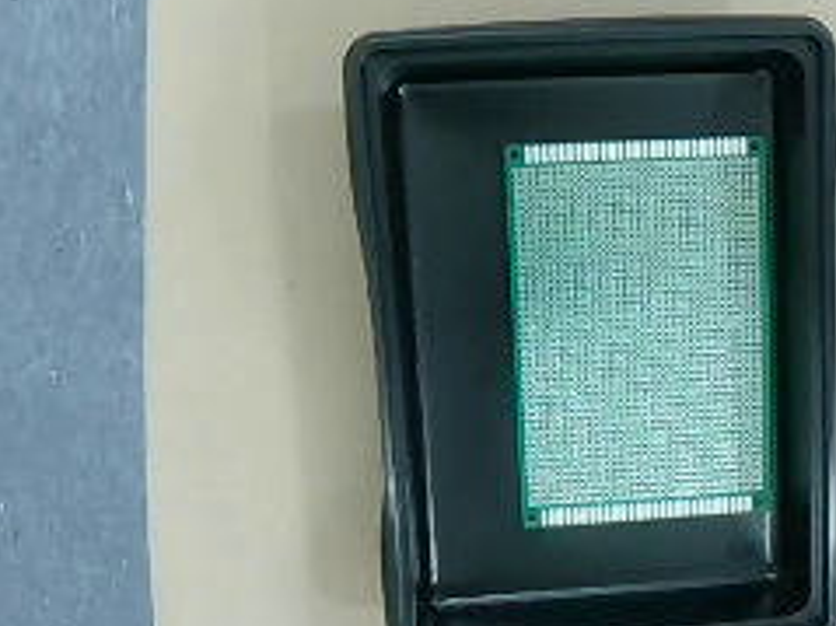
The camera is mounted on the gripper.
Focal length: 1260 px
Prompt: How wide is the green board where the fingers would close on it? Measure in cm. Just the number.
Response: 7.9

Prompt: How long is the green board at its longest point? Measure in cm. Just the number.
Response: 12.0

